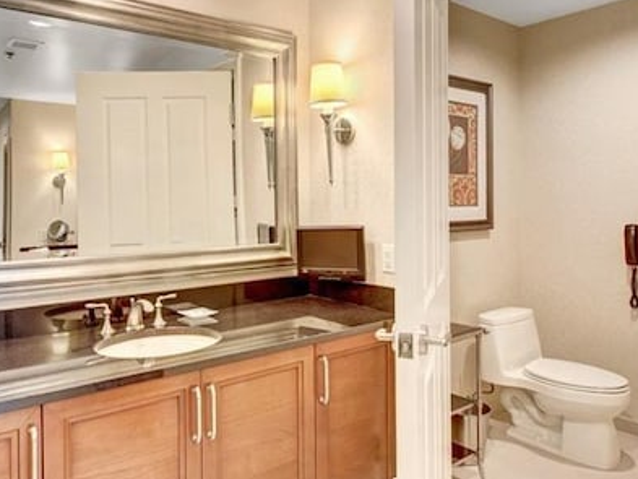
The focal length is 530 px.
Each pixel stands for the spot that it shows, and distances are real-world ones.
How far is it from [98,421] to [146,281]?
76 centimetres

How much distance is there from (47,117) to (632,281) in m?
3.09

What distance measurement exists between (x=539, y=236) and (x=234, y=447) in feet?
8.17

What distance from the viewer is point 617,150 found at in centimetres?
313

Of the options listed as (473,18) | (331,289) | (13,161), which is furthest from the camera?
(473,18)

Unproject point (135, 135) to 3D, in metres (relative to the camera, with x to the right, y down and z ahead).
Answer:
(-0.76, -0.43, 2.11)

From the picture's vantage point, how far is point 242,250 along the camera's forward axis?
7.94 ft

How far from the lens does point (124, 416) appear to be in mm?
1477

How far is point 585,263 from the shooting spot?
3285mm

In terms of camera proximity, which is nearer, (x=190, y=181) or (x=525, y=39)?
(x=190, y=181)

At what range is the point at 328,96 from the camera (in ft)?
7.73

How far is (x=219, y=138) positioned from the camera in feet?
7.75

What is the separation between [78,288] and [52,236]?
0.71 ft

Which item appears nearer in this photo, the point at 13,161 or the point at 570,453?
the point at 13,161

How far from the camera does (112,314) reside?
6.60 ft

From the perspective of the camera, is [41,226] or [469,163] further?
[469,163]

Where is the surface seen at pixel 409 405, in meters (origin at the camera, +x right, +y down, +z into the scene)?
(0.23, 0.42, 1.39)

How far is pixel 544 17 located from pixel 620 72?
554mm

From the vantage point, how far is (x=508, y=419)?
10.9 ft

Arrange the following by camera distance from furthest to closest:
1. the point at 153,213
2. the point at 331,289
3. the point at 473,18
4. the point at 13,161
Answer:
the point at 473,18 > the point at 331,289 > the point at 153,213 > the point at 13,161

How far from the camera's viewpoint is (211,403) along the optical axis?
165 cm

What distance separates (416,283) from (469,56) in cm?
216

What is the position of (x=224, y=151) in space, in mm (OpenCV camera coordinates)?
(-435, -402, 2378)
